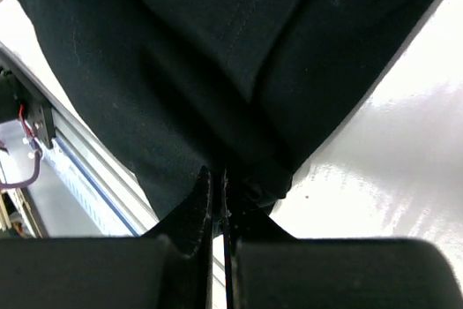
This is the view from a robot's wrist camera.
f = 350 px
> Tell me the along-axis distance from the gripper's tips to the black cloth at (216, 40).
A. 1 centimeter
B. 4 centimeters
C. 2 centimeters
B. 4 centimeters
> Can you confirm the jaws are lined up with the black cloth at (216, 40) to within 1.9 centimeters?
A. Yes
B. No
B. No
